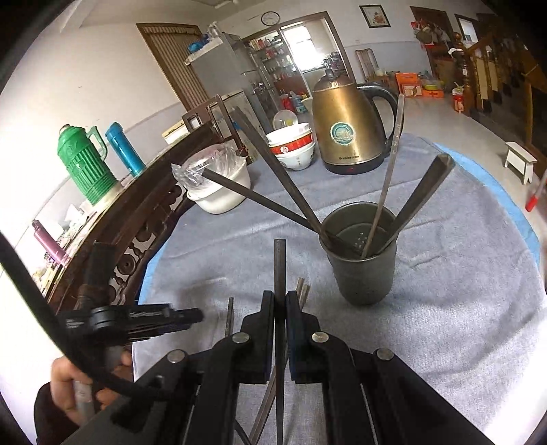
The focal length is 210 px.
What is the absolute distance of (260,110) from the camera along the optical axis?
7.891ft

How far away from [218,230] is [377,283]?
384 mm

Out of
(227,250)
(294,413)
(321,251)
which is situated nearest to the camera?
(294,413)

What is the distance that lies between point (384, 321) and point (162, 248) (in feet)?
1.881

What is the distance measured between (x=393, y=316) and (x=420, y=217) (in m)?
0.174

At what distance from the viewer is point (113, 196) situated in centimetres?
49.5

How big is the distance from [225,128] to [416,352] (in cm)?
169.2

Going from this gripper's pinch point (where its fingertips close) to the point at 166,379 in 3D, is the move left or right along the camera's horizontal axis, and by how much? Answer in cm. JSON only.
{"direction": "left", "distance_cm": 3.9}

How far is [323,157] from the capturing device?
1.514 feet

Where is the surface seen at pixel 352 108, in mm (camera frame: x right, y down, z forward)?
(150, -264, 337)

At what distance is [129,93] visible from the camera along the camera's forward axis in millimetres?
1240

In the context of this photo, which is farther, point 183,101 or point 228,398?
point 183,101

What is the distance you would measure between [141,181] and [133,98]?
171.5 centimetres

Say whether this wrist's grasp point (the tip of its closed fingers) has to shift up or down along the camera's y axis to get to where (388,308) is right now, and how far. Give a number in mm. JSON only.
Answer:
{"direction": "down", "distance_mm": 44}

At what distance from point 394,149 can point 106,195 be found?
2.338ft

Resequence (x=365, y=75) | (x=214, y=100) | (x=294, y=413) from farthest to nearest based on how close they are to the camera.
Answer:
(x=365, y=75) > (x=214, y=100) > (x=294, y=413)

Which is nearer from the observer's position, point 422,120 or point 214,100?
point 214,100

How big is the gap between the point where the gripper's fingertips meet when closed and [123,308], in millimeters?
143

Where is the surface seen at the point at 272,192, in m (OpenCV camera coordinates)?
(-0.010, -0.118, 0.503)

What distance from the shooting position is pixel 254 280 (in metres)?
0.337

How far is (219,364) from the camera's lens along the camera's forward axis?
6.2 cm

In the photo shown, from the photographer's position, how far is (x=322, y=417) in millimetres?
163

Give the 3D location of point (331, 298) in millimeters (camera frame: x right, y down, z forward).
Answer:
(71, 75, 263)

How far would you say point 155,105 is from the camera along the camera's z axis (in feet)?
5.125

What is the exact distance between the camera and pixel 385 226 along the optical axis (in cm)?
19.5

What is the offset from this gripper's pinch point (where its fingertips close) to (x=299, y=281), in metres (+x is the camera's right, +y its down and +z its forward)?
(0.030, 0.019, 0.162)

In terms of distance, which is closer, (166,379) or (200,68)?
(166,379)
